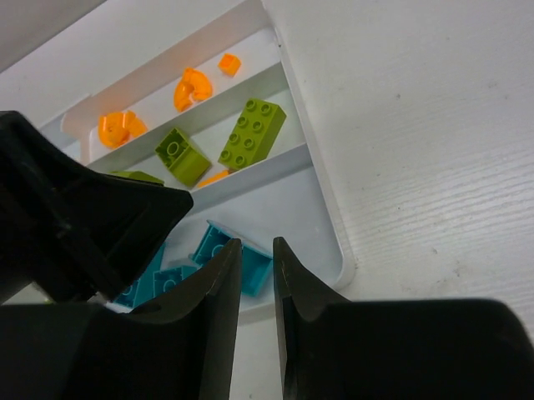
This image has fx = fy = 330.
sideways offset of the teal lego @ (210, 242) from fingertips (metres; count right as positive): -0.037
